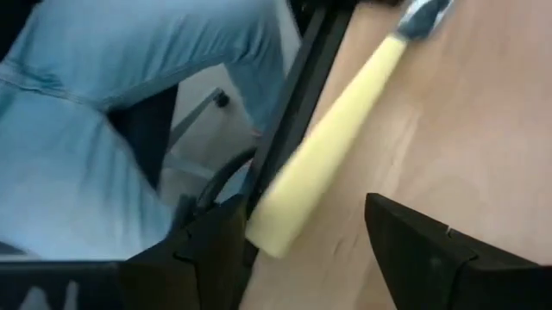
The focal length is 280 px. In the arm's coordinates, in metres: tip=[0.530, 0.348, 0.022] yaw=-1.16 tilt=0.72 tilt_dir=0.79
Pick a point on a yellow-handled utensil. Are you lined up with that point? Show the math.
Yellow-handled utensil: pixel (332, 147)
Going straight down, the gripper lands at: (307, 207)
Error right in the picture: about 0.012 m
Error up in the picture: about 0.024 m
Picture right, in the arm's axes = (cos(yaw), sin(yaw)) = (cos(-1.16), sin(-1.16)) = (0.399, -0.917)
Picture up, in the arm's axes = (-sin(yaw), cos(yaw)) = (0.917, 0.399)
Move = error right * picture right + error up * picture up = 0.012 * (0.399, -0.917) + 0.024 * (0.917, 0.399) = (0.027, -0.001) m
New position = tip + move = (0.530, 0.348) + (0.027, -0.001) = (0.557, 0.347) m
Length of the move = sqrt(0.027^2 + (-0.001)^2) = 0.027 m
Lined up (within 0.02 m)? 0.027 >= 0.02, so no
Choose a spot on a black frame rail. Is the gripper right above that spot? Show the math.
Black frame rail: pixel (301, 95)
Going straight down, the gripper lands at: (307, 207)
Error right in the picture: about -0.002 m
Error up in the picture: about 0.053 m
Picture right, in the arm's axes = (cos(yaw), sin(yaw)) = (cos(-1.16), sin(-1.16)) = (0.399, -0.917)
Picture up, in the arm's axes = (-sin(yaw), cos(yaw)) = (0.917, 0.399)
Move = error right * picture right + error up * picture up = -0.002 * (0.399, -0.917) + 0.053 * (0.917, 0.399) = (0.048, 0.023) m
New position = tip + move = (0.530, 0.348) + (0.048, 0.023) = (0.578, 0.371) m
Length of the move = sqrt(0.048^2 + 0.023^2) = 0.053 m
Lined up (within 0.02 m)? 0.053 >= 0.02, so no
